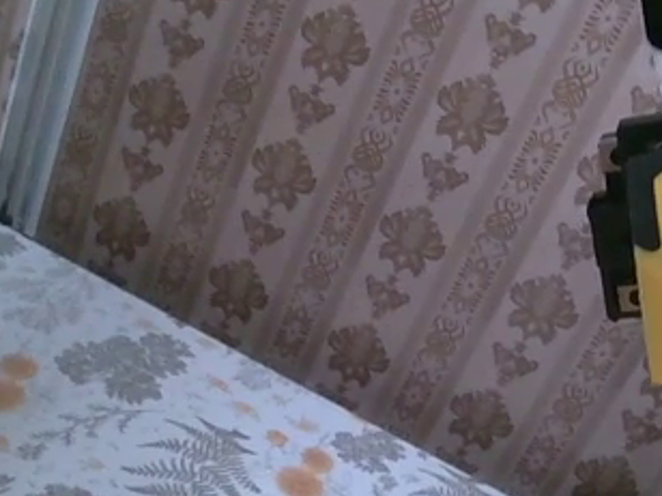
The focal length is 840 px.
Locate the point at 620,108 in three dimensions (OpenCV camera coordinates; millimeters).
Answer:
(250, -120, 707)

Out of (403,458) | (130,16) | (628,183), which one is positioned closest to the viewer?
(628,183)

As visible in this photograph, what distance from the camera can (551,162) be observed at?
2.423 ft

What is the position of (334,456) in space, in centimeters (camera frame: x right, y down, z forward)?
(0.4, 18.1, 72.1)

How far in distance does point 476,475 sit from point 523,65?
0.411 m

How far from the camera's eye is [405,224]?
2.629 ft

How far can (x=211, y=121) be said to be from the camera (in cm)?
84.2

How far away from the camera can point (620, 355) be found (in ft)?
2.496

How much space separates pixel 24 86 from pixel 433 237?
0.428 meters

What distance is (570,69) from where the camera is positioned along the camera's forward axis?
0.713 meters

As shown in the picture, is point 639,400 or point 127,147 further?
point 127,147

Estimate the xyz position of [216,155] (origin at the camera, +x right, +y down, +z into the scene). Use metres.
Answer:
(-0.111, -0.090, 0.850)

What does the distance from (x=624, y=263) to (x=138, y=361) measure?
0.571 metres

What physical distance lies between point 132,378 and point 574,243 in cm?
40.6

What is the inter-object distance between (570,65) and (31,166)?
552mm

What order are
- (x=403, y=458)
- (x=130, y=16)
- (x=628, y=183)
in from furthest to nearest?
(x=130, y=16) > (x=403, y=458) > (x=628, y=183)

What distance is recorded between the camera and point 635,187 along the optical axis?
20.0cm

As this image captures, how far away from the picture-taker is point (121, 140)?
881 mm

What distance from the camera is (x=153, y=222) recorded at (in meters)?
0.893

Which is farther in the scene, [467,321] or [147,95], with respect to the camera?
[147,95]

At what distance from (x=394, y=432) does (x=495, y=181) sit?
11.20 inches

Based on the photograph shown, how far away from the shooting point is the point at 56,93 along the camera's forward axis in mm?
873

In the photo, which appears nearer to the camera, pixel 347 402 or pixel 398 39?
pixel 398 39
